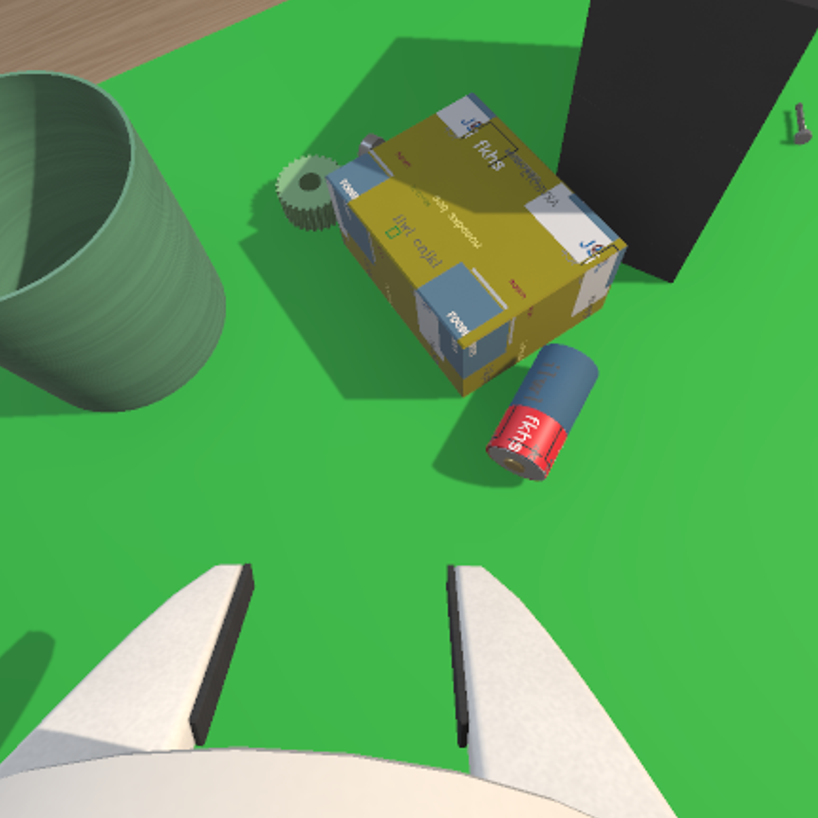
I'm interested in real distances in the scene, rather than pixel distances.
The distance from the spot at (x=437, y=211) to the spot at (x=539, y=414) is 9 cm.
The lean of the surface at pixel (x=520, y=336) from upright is 0 deg.
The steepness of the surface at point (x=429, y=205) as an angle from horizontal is 0 deg.
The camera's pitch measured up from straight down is 23 deg.
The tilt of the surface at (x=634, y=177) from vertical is 0 deg.
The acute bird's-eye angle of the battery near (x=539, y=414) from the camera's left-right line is 60 deg.
